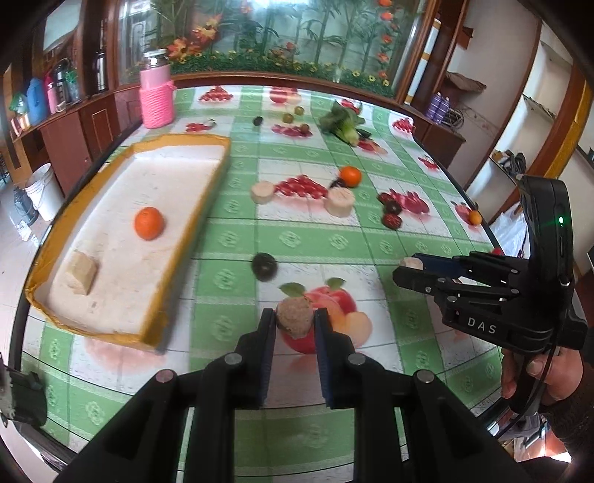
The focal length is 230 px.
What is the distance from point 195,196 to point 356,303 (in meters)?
0.231

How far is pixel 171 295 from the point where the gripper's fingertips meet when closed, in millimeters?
103

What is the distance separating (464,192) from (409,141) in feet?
0.807

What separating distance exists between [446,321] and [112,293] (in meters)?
0.282

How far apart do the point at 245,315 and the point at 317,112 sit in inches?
22.39

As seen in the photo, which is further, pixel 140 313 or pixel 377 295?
pixel 377 295

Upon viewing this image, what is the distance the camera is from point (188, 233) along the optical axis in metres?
0.176

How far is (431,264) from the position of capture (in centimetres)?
18.4

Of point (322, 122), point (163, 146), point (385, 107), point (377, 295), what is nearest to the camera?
point (377, 295)

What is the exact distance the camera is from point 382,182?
37.2cm

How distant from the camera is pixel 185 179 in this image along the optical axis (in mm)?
283

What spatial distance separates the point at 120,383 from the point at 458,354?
13.79 inches

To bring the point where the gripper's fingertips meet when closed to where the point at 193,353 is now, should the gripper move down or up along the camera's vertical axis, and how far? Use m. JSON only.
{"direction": "down", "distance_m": 0.045}

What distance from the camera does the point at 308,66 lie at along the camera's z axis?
3.187 feet

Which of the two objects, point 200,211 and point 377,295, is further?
point 377,295

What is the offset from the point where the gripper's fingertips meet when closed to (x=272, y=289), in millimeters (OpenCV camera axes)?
(-20, -4, 82)

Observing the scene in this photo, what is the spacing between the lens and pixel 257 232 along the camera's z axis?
252 millimetres

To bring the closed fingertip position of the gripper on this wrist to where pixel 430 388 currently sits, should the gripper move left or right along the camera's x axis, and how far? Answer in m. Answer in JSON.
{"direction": "right", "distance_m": 0.045}

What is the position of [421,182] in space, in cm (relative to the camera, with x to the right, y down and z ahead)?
(27.6, -15.7, 41.7)

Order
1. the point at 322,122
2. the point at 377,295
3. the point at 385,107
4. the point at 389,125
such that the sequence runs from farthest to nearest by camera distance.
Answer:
the point at 385,107 > the point at 389,125 > the point at 322,122 > the point at 377,295

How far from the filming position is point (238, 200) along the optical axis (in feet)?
0.910

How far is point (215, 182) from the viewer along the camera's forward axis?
0.240 m

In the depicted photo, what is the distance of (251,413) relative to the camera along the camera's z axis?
0.144m

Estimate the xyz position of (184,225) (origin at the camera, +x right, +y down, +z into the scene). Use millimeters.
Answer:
(-124, -35, 236)

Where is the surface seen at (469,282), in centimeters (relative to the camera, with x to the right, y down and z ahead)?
(25.6, 3.9, 25.7)

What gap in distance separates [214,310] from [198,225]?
83mm

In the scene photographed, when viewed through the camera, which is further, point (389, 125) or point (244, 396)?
point (389, 125)
